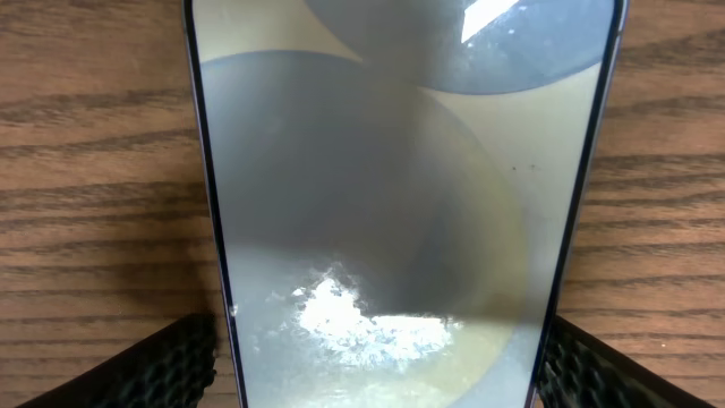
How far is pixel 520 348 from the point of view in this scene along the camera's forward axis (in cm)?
9.0

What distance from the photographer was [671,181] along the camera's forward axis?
0.08 metres

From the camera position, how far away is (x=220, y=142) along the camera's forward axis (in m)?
0.07

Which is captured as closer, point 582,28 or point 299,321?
point 582,28

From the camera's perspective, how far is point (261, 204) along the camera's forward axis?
0.251 ft

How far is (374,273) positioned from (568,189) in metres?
0.04

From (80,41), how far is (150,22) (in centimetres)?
1.5

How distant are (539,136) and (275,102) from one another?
0.168 feet

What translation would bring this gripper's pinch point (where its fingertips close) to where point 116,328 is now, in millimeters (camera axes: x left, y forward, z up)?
(65, 2, 1)

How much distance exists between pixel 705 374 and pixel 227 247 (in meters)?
0.13

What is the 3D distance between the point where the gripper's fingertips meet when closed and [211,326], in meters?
0.04

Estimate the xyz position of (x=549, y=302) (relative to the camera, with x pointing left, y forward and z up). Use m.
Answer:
(-0.044, 0.086, -0.023)

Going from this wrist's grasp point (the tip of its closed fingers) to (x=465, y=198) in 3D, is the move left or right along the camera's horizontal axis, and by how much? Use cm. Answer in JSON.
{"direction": "right", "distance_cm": 2.2}

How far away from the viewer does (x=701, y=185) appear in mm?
82

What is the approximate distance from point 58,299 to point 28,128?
0.04 metres

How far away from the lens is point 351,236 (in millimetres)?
79

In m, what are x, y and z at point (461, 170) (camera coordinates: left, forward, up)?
(-0.020, 0.074, 0.007)

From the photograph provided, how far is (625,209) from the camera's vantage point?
84 millimetres

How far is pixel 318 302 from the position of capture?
85 mm

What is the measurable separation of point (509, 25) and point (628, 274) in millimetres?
68

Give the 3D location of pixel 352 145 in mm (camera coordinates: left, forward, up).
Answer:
(2, 72, 12)

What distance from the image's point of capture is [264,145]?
72 mm
